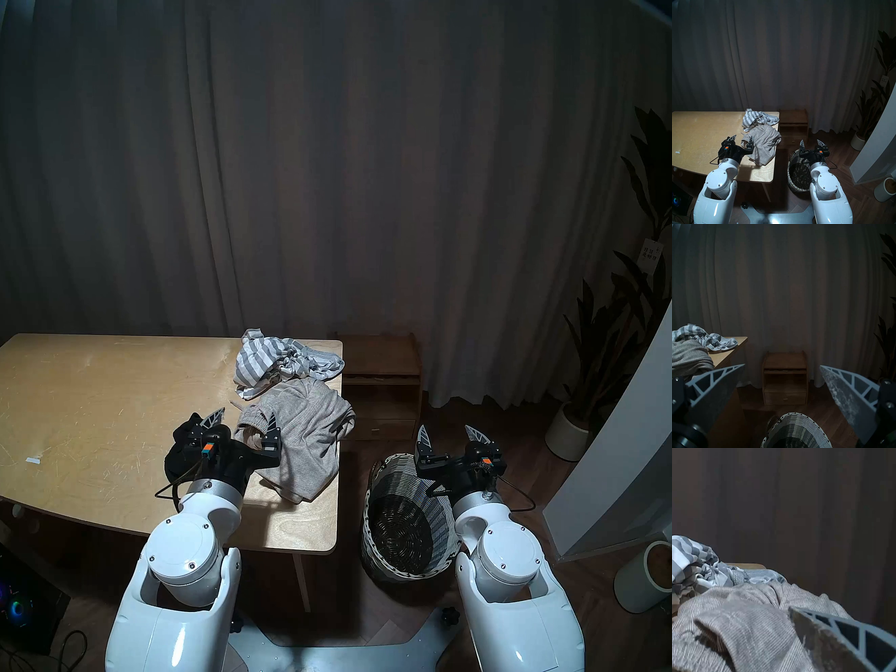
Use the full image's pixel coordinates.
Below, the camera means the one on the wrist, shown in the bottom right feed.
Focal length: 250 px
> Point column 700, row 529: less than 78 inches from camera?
Yes
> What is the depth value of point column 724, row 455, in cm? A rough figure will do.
Depth: 98 centimetres.
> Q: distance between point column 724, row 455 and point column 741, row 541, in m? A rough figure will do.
Around 0.38 metres, point to point.
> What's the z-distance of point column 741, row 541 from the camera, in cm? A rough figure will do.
Point column 741, row 541 sits about 113 centimetres away.
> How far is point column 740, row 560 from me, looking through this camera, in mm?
Approximately 1158 millimetres.
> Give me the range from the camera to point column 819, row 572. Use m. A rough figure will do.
That's 1.31 metres.
